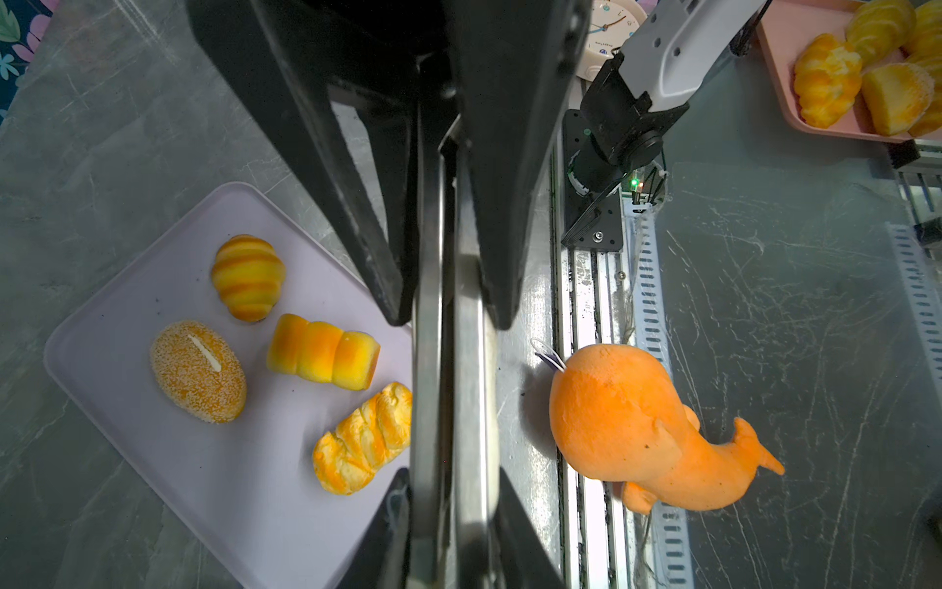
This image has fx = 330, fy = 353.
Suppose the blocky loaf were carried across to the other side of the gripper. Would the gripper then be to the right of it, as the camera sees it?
No
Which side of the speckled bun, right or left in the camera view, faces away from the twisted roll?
Left
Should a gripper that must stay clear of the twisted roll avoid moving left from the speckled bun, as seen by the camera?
No
